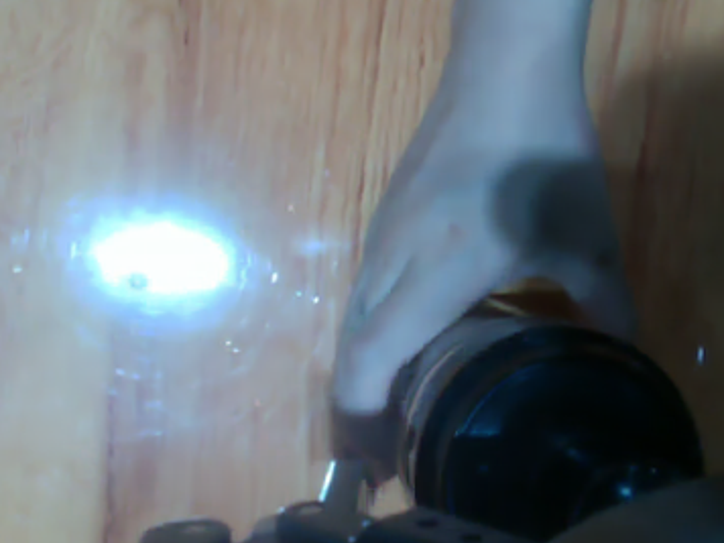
the spot at (x=354, y=157) camera depth: 0.301 meters
the spot at (x=37, y=116) camera distance: 0.297 meters
deeper of the spot at (x=596, y=72) and the spot at (x=367, y=375): the spot at (x=596, y=72)
